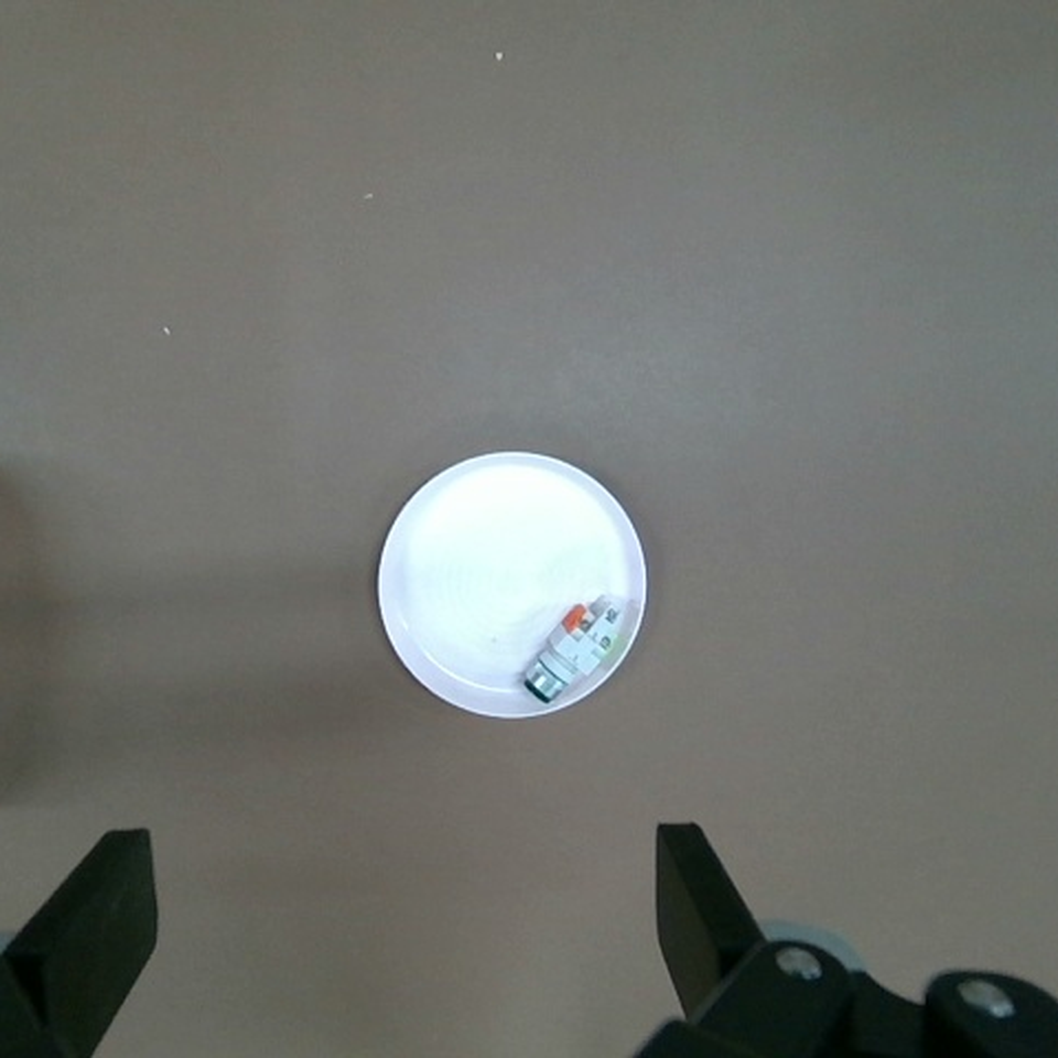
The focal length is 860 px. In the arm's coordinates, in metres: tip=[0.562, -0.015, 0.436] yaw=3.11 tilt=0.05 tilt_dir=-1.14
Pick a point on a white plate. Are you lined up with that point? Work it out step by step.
White plate: at (468, 574)
Going straight down, the gripper lands at: (453, 571)
Offset right in the picture ≈ 0.010 m
Offset up in the picture ≈ -0.002 m
Picture right, in the arm's axes = (cos(yaw), sin(yaw)) = (cos(3.11), sin(3.11)) = (-1.000, 0.032)
Picture up, in the arm's axes = (-sin(yaw), cos(yaw)) = (-0.032, -1.000)
Move = offset right × picture right + offset up × picture up = 0.010 × (-1.000, 0.032) + (-0.002) × (-0.032, -1.000) = (-0.010, 0.002) m
New position = tip + move = (0.562, -0.015) + (-0.010, 0.002) = (0.552, -0.013) m
Length of the move = √((-0.010)² + 0.002²) = 0.010 m
Lined up (within 0.02 m)? 0.010 < 0.02, so yes
